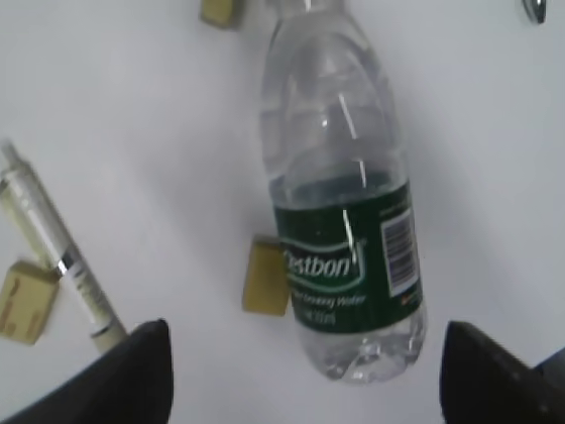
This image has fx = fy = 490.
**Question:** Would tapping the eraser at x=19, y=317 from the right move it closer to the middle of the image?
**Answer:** no

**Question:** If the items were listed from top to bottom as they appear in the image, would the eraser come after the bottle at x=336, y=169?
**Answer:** yes

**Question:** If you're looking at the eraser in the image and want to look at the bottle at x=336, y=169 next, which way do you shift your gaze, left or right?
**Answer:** right

